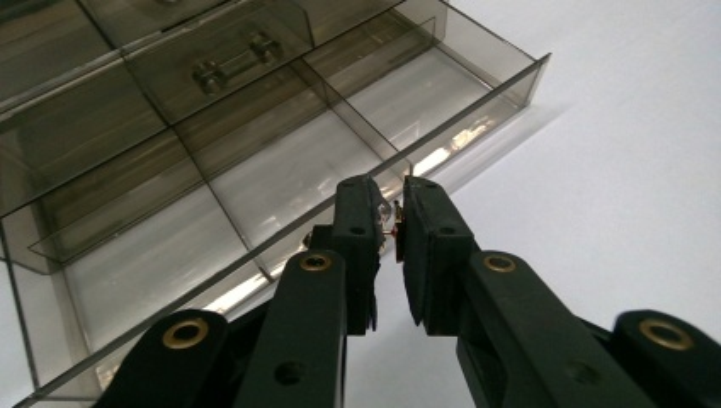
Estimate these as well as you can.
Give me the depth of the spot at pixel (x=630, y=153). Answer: It's 0.16 meters away.
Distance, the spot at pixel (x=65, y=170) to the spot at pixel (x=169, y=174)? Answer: Straight line: 0.04 meters.
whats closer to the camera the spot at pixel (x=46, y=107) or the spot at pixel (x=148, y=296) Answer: the spot at pixel (x=46, y=107)
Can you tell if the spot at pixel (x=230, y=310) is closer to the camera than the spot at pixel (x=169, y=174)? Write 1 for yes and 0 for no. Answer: 1
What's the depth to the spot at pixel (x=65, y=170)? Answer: Depth: 0.14 meters.
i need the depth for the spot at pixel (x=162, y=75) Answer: It's roughly 0.13 meters from the lens.
